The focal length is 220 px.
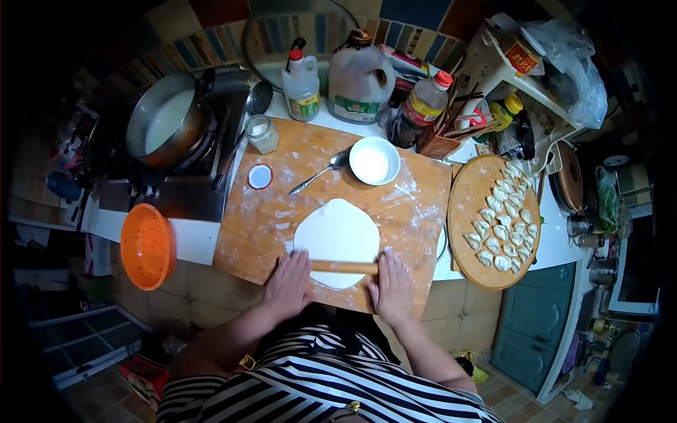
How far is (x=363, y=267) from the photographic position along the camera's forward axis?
1.578 feet

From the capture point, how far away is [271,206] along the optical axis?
51.2 cm

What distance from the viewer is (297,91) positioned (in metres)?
0.428

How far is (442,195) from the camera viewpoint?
0.534 m

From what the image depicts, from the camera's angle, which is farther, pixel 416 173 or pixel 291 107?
pixel 416 173

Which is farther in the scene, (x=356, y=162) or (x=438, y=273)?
(x=438, y=273)

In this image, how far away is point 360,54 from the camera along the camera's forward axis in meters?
0.326

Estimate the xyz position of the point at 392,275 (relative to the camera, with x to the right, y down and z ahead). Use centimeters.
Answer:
(11.8, 13.8, 45.7)

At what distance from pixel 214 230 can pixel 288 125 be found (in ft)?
1.140

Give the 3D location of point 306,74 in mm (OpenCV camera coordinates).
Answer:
(-69, -304, 404)

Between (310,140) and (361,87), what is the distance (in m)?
0.193

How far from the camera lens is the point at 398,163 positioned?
484 millimetres

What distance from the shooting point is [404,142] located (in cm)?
51.5

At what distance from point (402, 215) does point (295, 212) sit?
25.9 cm

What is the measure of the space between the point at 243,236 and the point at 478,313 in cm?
167.5

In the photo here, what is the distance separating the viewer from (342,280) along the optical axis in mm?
486

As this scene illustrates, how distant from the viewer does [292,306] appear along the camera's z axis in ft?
1.401

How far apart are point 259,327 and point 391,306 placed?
28.3 centimetres

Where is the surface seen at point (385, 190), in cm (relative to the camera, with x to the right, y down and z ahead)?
(11.5, -5.7, 52.9)

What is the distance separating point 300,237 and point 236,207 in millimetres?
184
